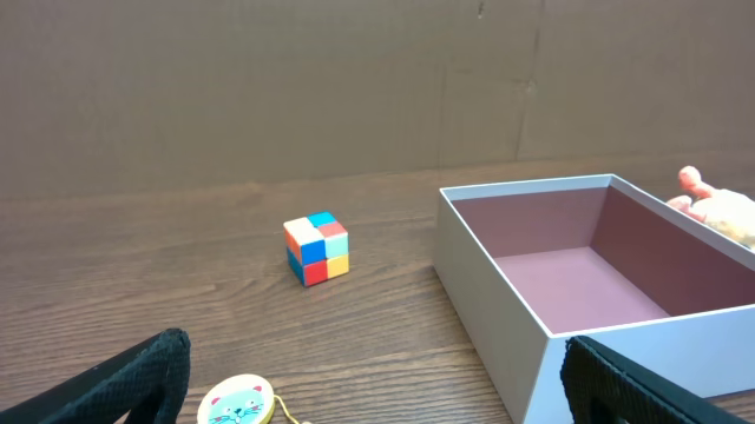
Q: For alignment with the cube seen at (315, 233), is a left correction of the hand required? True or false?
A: true
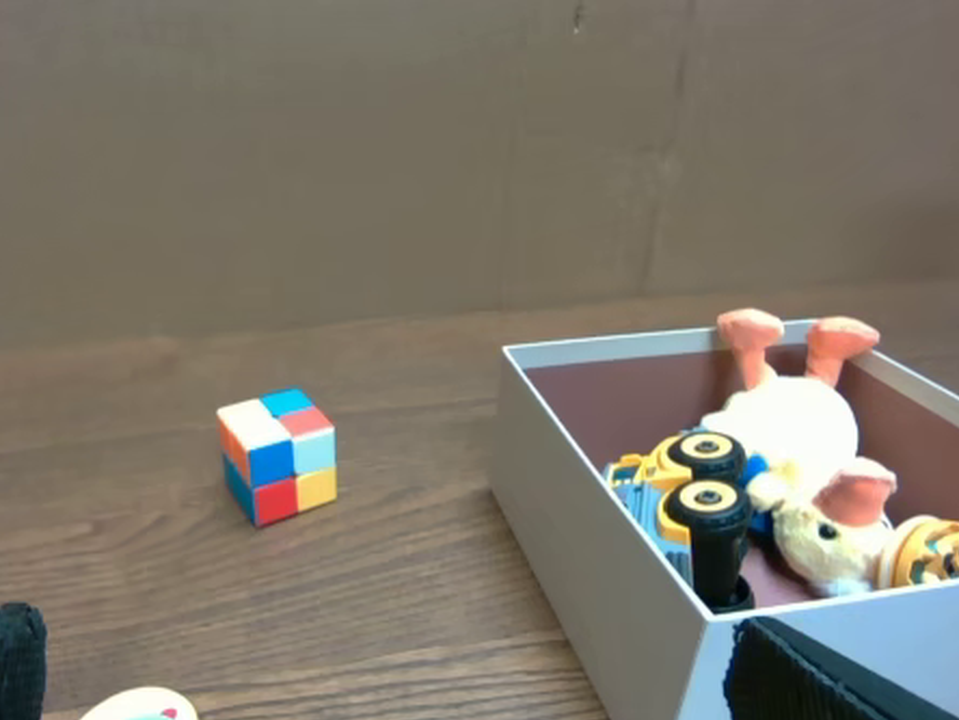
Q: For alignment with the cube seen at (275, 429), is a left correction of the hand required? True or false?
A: true
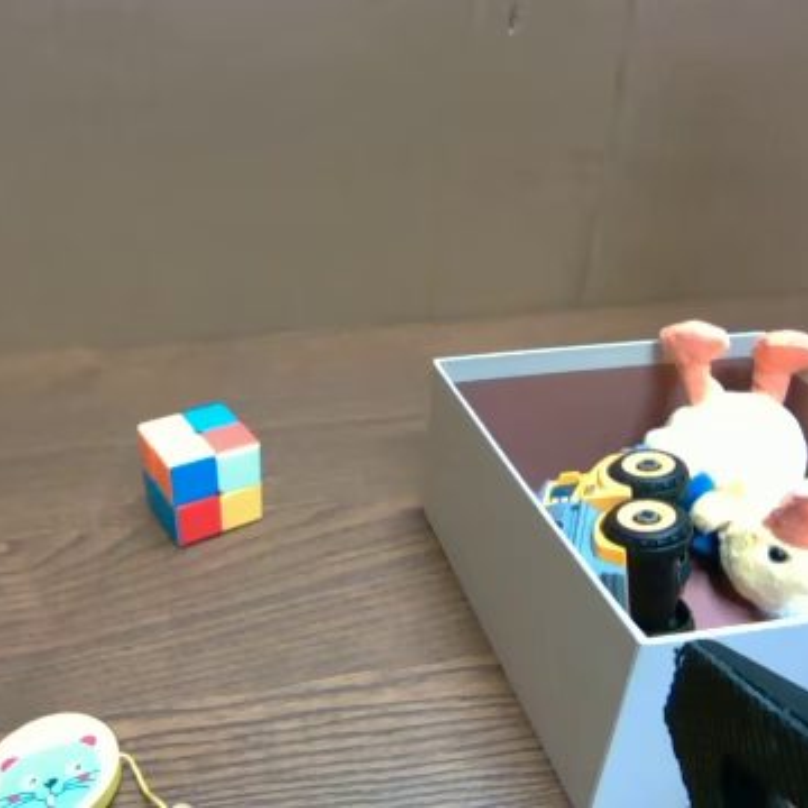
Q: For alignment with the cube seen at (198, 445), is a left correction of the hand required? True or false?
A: true
